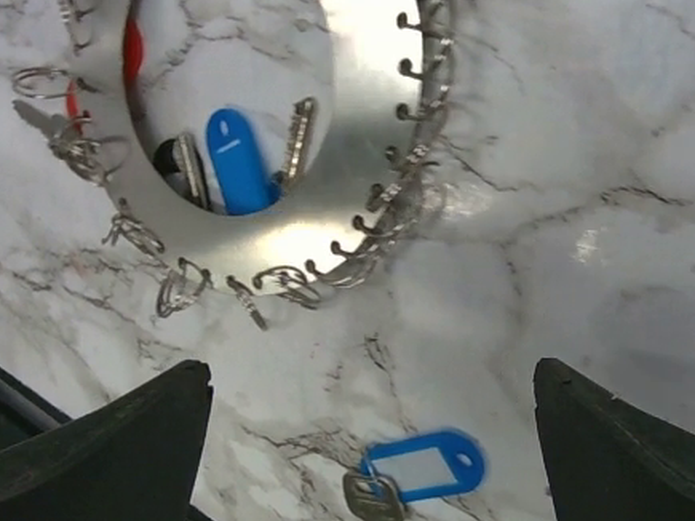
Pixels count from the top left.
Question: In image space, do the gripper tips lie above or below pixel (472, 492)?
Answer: Above.

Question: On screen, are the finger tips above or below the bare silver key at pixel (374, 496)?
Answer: Above.

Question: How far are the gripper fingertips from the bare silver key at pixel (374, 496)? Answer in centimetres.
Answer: 9 cm.

